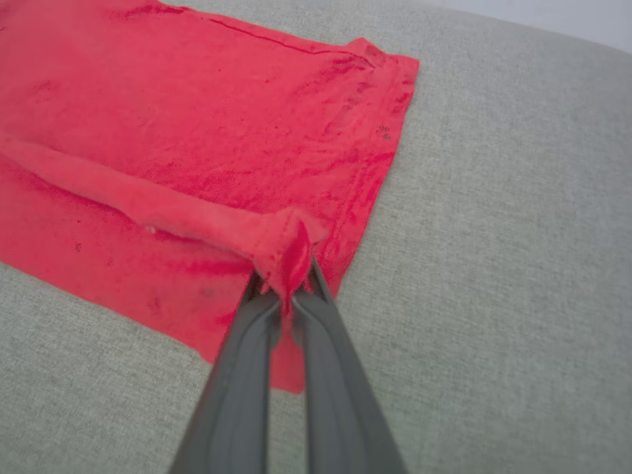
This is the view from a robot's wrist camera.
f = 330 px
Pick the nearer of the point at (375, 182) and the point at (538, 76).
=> The point at (375, 182), by the look of it.
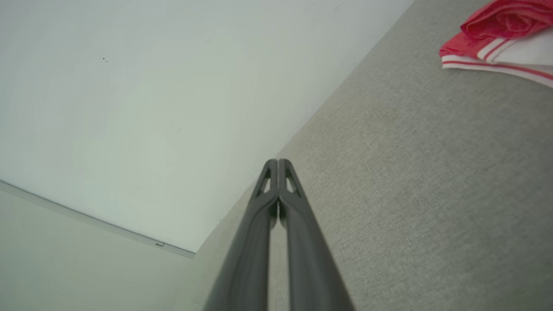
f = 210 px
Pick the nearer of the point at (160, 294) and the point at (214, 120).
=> The point at (214, 120), by the look of it.
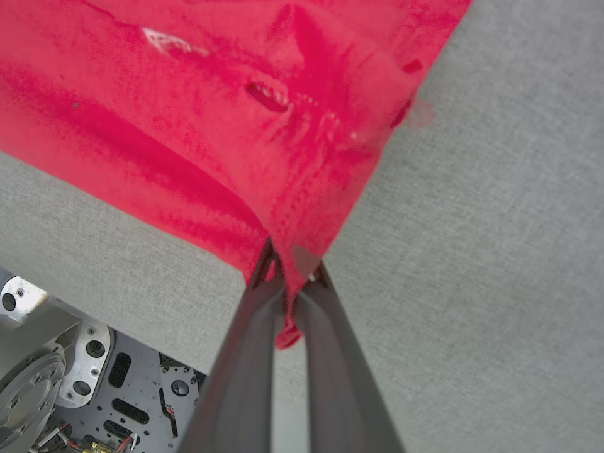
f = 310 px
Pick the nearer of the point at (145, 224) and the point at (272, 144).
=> The point at (272, 144), by the look of it.
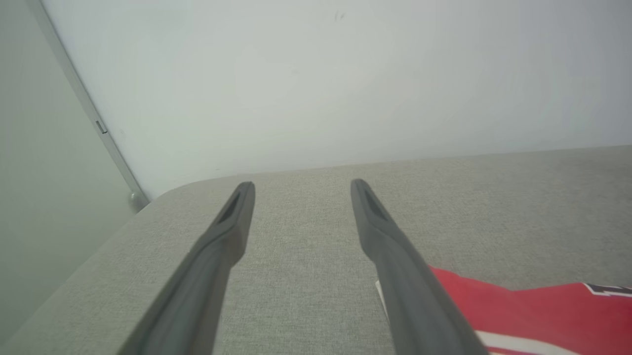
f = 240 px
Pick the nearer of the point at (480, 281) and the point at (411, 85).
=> The point at (480, 281), by the look of it.
